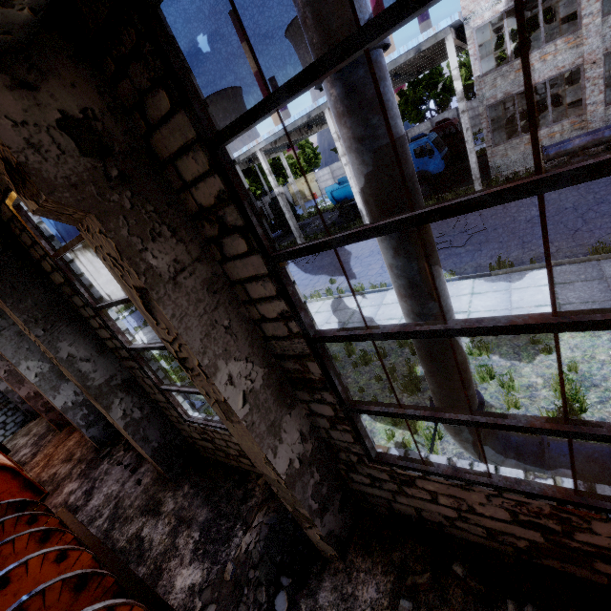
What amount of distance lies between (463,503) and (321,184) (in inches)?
2009

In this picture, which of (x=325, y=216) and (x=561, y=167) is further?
(x=325, y=216)

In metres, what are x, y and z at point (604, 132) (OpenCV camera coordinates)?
(13.12, -7.59, 13.39)

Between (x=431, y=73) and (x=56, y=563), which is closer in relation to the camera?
(x=56, y=563)

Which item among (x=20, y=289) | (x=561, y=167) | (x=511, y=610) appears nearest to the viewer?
(x=561, y=167)

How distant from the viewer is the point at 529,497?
3051mm

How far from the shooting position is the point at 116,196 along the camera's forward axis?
8.25 ft

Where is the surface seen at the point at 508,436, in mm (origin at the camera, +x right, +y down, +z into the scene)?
(2952, 1910, 4445)

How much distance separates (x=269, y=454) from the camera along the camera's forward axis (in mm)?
3520

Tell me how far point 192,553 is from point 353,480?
355cm

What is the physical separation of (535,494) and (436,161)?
2089cm

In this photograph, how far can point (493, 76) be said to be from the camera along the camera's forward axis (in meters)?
15.5

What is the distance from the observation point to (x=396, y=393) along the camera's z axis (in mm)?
7336

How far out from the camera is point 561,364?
6.16 metres

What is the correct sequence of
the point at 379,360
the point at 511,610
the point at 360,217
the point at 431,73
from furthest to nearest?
the point at 431,73, the point at 360,217, the point at 379,360, the point at 511,610

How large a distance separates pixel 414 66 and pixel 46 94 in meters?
27.4

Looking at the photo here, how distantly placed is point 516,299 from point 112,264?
9.45 metres

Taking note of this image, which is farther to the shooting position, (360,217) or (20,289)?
(360,217)

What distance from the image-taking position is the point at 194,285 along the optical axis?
2.99 metres

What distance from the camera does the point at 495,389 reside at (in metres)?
6.32

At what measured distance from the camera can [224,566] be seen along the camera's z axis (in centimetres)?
512

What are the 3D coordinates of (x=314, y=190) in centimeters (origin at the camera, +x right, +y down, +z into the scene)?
(151, -1912, 5078)

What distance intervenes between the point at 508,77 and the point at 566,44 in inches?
88.9
